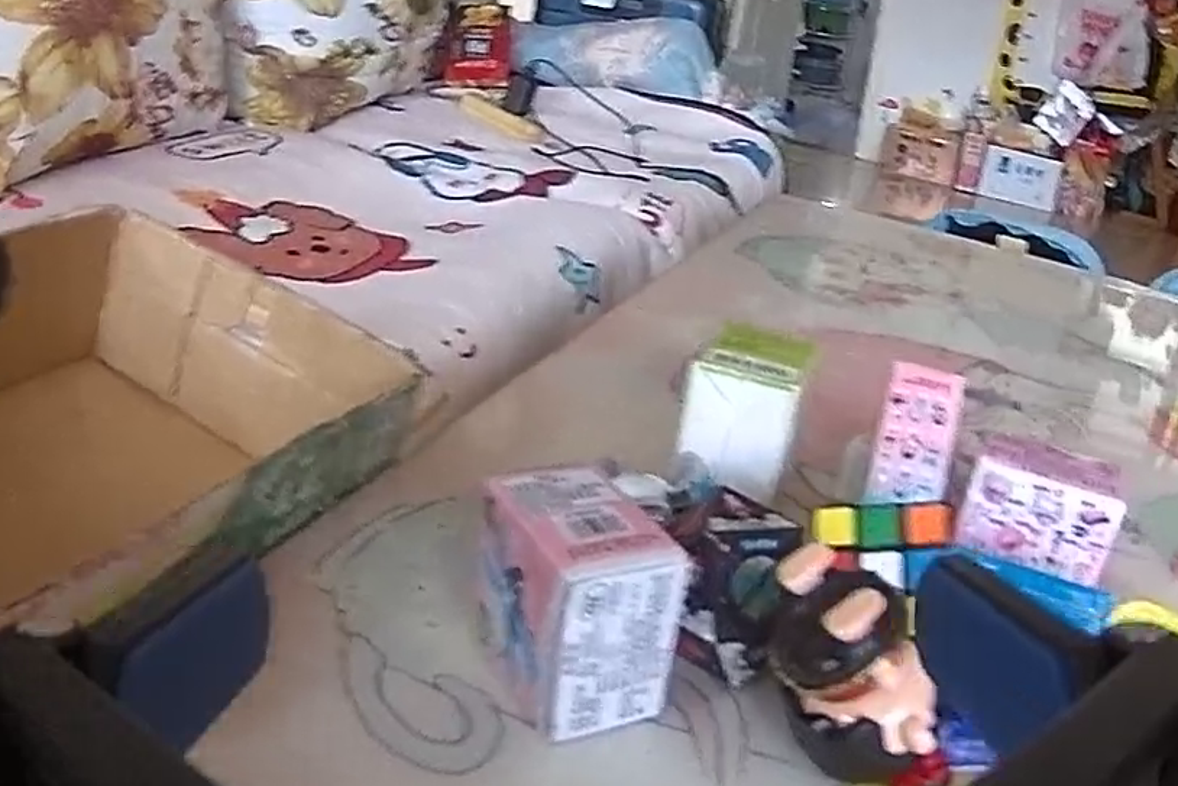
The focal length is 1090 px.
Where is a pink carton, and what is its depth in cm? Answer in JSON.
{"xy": [596, 623], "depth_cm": 30.7}
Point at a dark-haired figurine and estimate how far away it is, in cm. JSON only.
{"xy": [857, 673], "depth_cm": 27.9}
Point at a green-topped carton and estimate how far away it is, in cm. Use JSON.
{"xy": [741, 406], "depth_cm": 43.3}
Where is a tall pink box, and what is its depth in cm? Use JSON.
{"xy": [922, 434], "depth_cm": 43.8}
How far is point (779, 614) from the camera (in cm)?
30.0
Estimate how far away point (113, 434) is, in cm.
47.7
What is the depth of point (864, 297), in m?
0.833
